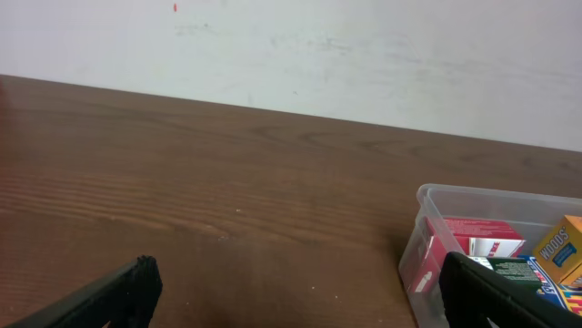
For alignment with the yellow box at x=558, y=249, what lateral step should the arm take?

right: 258 mm

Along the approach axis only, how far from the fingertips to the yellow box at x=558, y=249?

~150 mm

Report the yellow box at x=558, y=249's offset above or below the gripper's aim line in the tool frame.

down: 126 mm

